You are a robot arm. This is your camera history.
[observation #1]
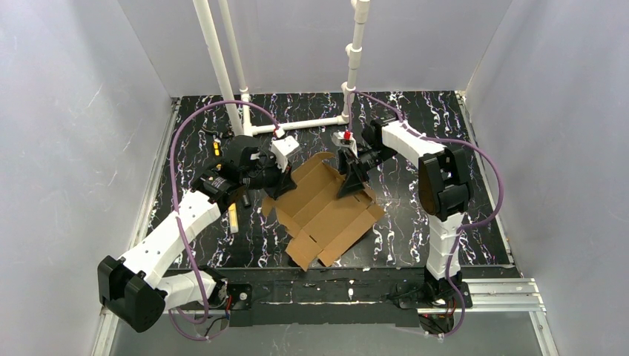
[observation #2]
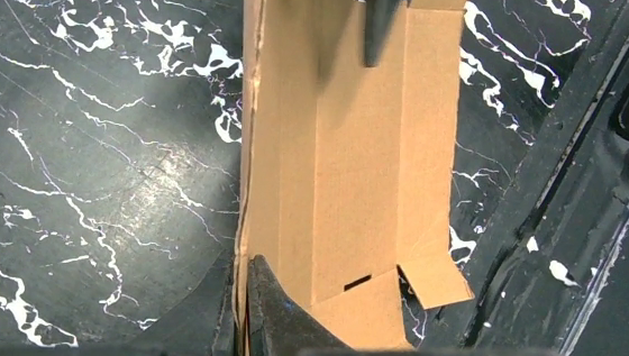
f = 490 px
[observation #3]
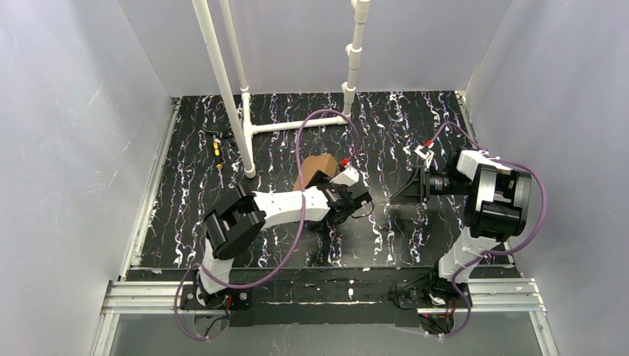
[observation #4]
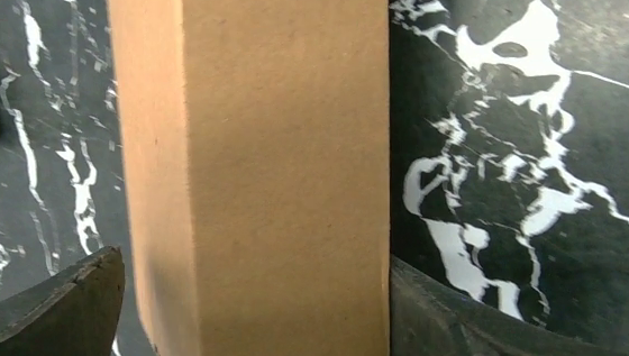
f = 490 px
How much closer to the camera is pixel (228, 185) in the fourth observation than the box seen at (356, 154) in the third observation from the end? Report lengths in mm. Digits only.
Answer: 169
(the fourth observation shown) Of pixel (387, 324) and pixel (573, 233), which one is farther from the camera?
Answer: pixel (573, 233)
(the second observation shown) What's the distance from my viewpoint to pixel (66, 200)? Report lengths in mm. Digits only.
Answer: 310
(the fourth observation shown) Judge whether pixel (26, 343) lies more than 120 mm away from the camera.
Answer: no
